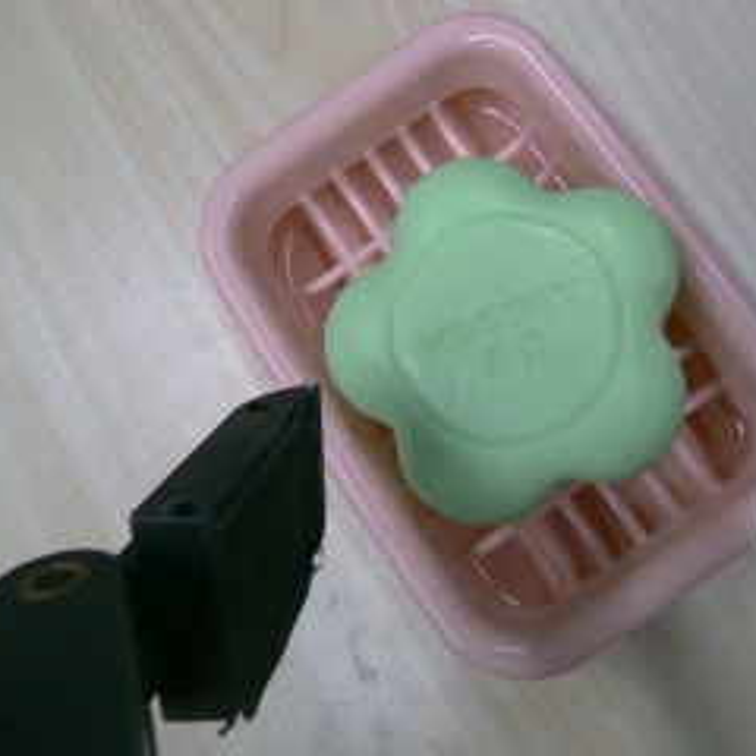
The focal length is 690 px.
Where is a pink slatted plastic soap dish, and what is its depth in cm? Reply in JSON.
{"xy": [540, 587], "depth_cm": 14.3}
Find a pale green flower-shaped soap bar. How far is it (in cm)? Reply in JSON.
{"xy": [499, 351], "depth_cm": 11.4}
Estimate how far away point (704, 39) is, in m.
0.168
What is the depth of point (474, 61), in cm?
14.3
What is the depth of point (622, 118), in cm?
16.8
